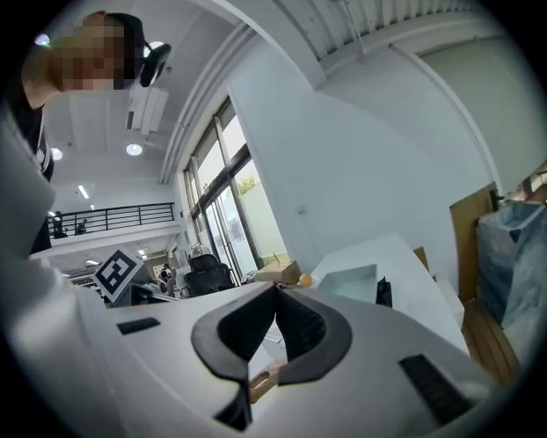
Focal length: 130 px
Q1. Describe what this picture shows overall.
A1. A wide, round-edged view looks past a dark gripper over a white table in a bright indoor space with high ceilings. A person wearing something dark on their head leans in at the upper left, and there are tall windows and a railed upper level in the background. A white bin sits on the table, and something wrapped in bluish-grey material is on the right.

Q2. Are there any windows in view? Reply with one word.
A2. Yes

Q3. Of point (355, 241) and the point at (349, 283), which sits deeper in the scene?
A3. point (355, 241)

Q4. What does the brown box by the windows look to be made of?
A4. It looks like it is made of cardboard.

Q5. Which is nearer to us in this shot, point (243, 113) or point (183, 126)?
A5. point (243, 113)

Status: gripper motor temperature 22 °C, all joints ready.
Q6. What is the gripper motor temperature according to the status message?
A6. The gripper motor temperature is 22 °C.

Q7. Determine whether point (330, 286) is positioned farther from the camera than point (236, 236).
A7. no

